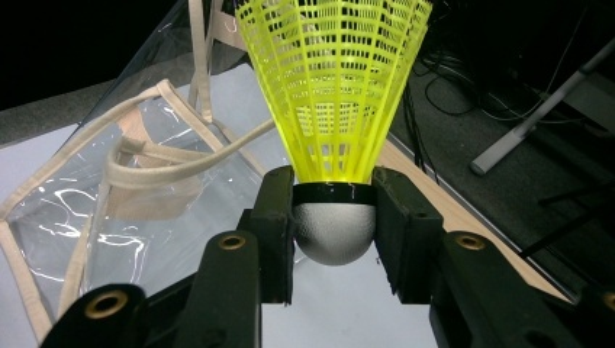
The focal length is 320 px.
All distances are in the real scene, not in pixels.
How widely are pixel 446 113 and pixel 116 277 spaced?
1471mm

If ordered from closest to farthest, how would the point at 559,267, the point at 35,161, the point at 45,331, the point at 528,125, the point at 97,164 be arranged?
1. the point at 45,331
2. the point at 97,164
3. the point at 35,161
4. the point at 559,267
5. the point at 528,125

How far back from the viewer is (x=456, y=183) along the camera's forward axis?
1.227m

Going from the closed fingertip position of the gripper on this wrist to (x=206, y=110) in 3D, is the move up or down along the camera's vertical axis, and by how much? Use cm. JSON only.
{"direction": "up", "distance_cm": 7.0}

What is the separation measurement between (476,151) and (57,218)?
1.424m

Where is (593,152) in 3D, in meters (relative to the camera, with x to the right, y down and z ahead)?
(1.318, -0.094, 1.438)

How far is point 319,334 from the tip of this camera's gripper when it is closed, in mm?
229

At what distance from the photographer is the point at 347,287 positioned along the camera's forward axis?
32.0 cm

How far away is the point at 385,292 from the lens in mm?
323

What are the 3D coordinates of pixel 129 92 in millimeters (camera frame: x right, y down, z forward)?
(-162, -74, 287)

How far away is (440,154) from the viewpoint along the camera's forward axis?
1306mm

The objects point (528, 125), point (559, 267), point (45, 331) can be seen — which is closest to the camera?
point (45, 331)

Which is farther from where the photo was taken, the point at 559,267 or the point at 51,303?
the point at 559,267

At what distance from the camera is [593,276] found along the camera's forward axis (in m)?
1.061

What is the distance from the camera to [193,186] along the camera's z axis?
0.887 feet

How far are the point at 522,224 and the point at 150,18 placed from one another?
1.522 metres

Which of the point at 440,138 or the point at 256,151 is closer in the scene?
the point at 256,151

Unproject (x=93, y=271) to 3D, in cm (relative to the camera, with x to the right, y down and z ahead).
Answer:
(-19.9, 9.2, 29.2)

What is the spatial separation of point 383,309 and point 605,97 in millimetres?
1383

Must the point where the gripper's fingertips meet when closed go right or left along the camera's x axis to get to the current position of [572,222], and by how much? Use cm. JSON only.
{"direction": "right", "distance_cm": 71.1}

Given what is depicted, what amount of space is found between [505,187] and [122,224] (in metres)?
1.350

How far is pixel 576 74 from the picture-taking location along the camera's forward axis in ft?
3.756

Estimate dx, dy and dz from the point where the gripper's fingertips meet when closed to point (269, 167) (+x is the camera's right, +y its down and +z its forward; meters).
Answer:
(-0.056, -0.014, 0.277)

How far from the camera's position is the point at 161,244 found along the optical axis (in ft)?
1.032

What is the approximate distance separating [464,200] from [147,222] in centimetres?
115.2

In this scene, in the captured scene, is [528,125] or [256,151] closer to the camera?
[256,151]

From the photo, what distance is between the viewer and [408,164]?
17.88 inches
